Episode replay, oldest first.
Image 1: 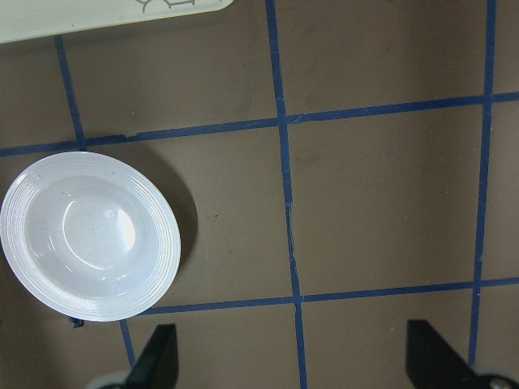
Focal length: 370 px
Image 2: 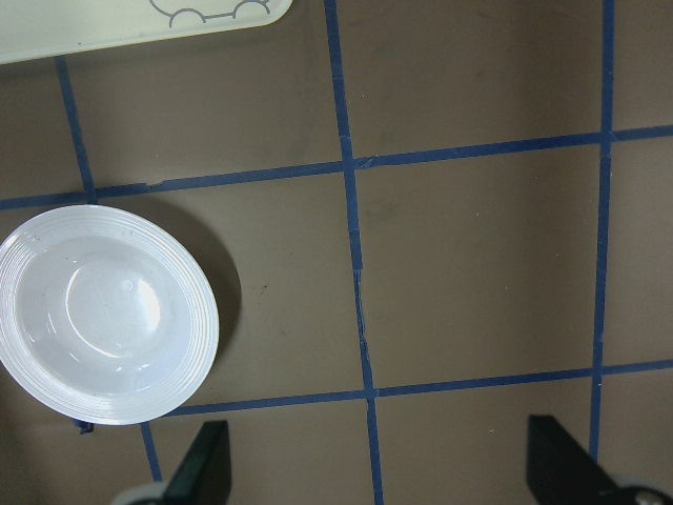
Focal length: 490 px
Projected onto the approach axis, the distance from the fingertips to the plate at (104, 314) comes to 12.8 in.
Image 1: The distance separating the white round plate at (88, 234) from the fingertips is 15.9 in.
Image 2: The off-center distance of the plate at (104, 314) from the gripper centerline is 9.7 in to the left.
